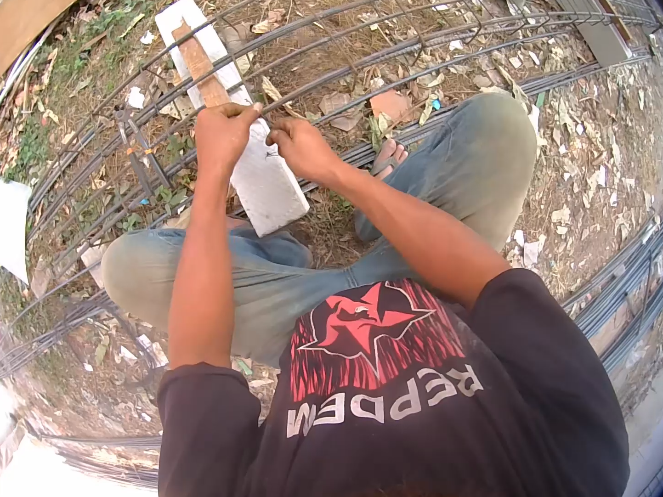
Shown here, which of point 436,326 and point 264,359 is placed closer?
point 436,326

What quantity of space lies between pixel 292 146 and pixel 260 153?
5.41 inches

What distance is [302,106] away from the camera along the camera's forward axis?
645 mm

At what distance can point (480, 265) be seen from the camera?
276 mm

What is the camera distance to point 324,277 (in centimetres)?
42.4

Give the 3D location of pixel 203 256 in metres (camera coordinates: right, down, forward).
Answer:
(-0.144, 0.009, 0.296)

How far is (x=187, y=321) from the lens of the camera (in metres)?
0.284

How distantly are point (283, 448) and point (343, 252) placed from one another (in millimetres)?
573

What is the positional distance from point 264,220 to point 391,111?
43.8 centimetres

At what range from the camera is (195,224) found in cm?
30.1

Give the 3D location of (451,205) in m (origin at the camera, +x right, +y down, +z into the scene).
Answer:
(0.156, -0.055, 0.342)

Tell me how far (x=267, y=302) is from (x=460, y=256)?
0.259 metres

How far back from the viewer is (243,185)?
0.483 meters

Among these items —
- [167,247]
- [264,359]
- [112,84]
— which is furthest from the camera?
[112,84]

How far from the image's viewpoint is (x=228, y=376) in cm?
27.1

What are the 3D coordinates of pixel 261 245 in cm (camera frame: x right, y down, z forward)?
(-13.8, -0.6, 54.9)

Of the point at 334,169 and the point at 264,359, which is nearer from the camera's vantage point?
the point at 334,169

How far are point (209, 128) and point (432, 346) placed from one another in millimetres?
362

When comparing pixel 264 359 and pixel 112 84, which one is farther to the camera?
pixel 112 84

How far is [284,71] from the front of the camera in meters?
0.616

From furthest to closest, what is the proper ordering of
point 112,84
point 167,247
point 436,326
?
point 112,84, point 167,247, point 436,326

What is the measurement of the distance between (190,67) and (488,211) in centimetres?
51.8

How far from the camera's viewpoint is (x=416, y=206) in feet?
1.071
